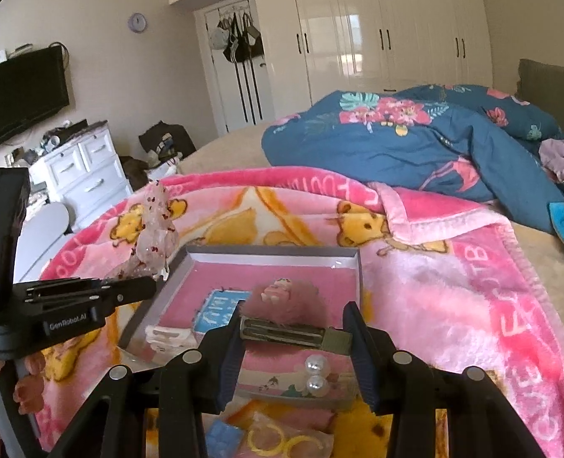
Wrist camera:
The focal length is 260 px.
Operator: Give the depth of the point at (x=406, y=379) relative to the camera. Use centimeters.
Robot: The point at (x=406, y=379) has a depth from the camera of 5.6 centimeters.
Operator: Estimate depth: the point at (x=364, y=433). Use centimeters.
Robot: From where the picture was taken, the point at (x=364, y=433) is about 18.0 centimeters away.
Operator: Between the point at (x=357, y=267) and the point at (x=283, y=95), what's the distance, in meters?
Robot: Taking depth into account, the point at (x=357, y=267) and the point at (x=283, y=95) are 2.505 meters apart.
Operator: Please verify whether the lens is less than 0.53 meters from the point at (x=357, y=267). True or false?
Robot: true
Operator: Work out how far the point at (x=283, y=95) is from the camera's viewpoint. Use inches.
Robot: From the lens, the point at (x=283, y=95) is about 94.8 inches away.
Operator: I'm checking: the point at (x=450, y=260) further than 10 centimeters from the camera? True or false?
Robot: true
